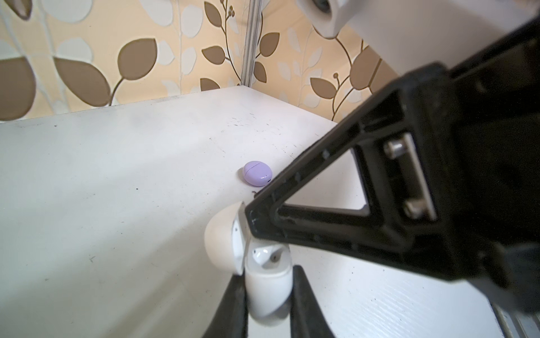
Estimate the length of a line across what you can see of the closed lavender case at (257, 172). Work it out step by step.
True span ≈ 4.3 cm
Edge pixels: (256, 186), (258, 161)
Span in the image = sqrt((258 - 256)^2 + (186 - 161)^2) = 25 px
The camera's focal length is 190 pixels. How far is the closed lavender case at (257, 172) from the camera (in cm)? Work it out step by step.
Depth = focal length * true span / span in the image = 190 * 4.3 / 25 = 32.7 cm
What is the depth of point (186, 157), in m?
0.327
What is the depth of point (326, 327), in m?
0.061
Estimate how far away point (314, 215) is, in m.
0.095
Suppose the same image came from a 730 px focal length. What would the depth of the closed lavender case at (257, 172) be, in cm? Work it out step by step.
Depth = focal length * true span / span in the image = 730 * 4.3 / 25 = 125.6 cm
